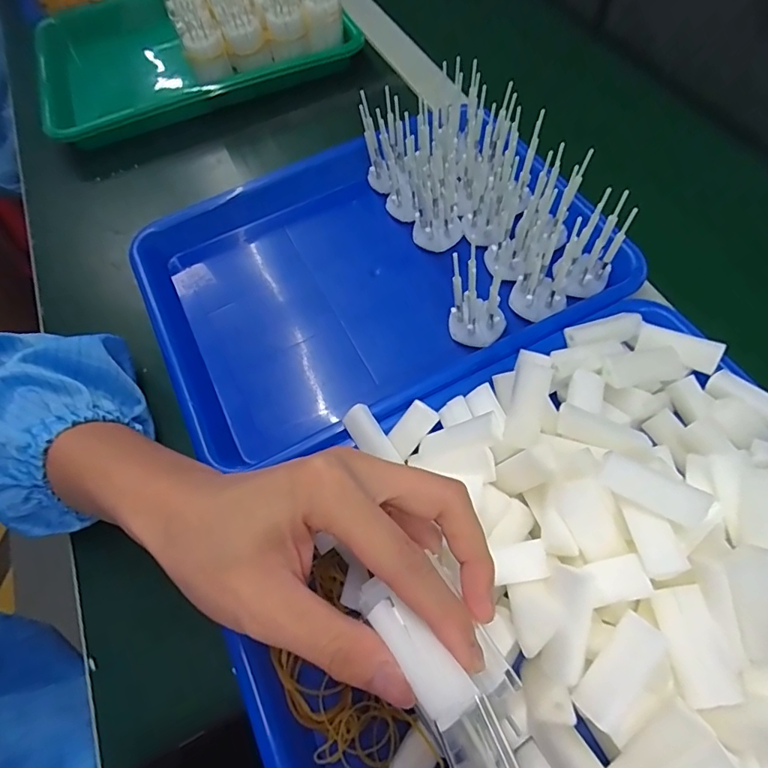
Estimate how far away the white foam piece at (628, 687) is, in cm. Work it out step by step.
Endpoints: (660, 631), (596, 726)
Physical span ≈ 4.8 cm
Apparent span = √((660 − 596)² + (726 − 631)²) = 115 px
Focal length ≈ 490 px
Depth = focal length × physical span ÷ apparent span = 490 × 4.8 ÷ 115 = 20.5 cm
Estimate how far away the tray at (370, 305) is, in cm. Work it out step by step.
Endpoints: (189, 434), (638, 250)
Physical span ≈ 37.8 cm
Apparent span = √((638 − 189)² + (434 − 250)²) = 485 px
Depth = focal length × physical span ÷ apparent span = 490 × 37.8 ÷ 485 = 38.2 cm
